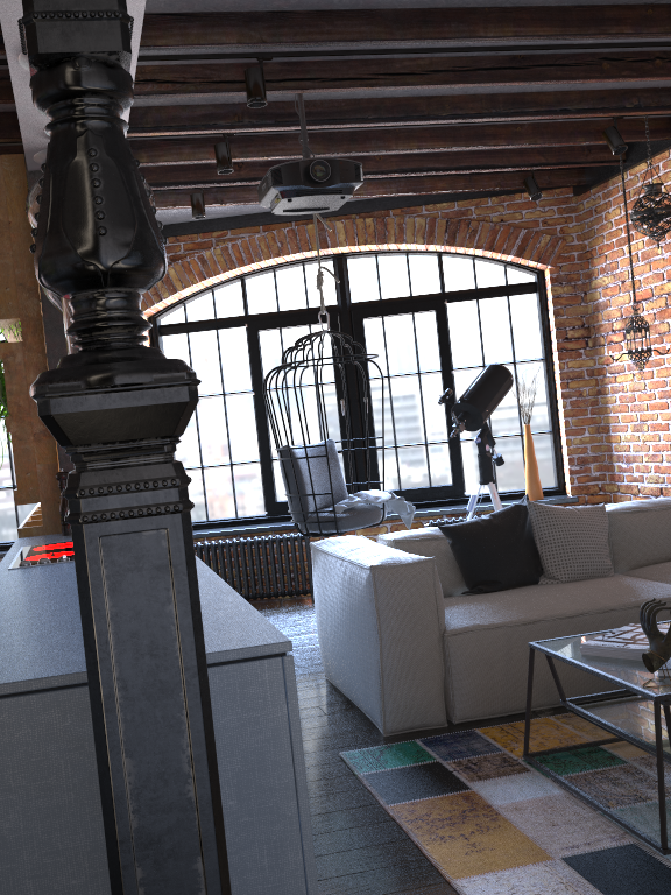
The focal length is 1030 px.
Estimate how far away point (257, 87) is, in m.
4.206
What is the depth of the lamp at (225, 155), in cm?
525.3
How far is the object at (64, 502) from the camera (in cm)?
435.5
